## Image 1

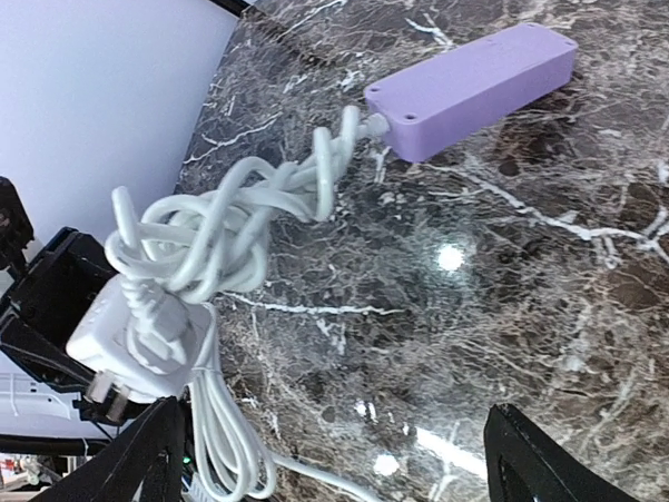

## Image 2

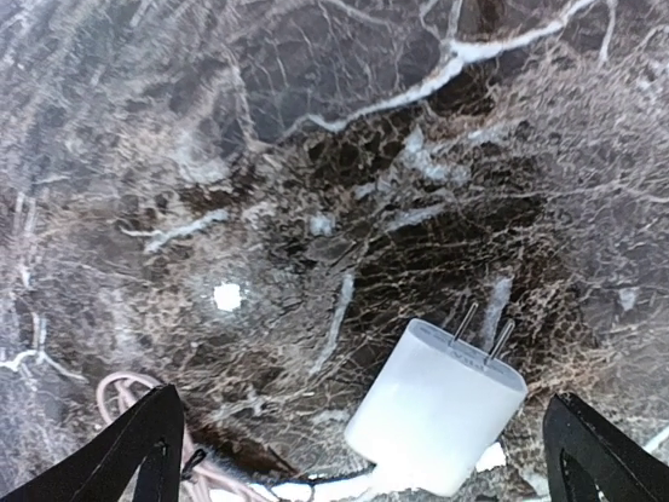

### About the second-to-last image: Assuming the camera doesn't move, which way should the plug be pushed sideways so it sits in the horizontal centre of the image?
Right

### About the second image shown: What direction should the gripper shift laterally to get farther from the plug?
Left

